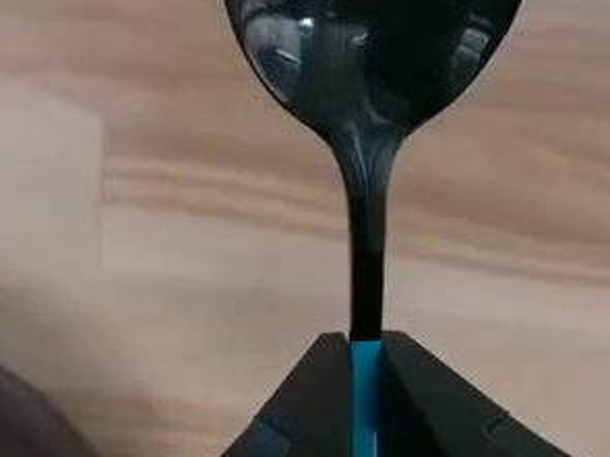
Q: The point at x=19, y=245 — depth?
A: About 16.5 centimeters.
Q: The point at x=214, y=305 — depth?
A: About 16.6 centimeters.
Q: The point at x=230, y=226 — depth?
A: About 16.1 centimeters.
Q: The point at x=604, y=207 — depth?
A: About 15.5 centimeters.
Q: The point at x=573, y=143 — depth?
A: About 15.2 centimeters.
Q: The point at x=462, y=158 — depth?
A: About 15.4 centimeters.
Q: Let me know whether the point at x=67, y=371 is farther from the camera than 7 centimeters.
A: Yep.
